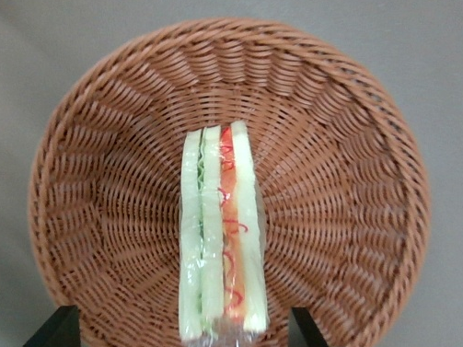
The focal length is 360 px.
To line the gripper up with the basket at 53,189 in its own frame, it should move 10.9 centimetres to the left and 4.0 centimetres up.
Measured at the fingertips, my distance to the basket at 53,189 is 16.6 centimetres.
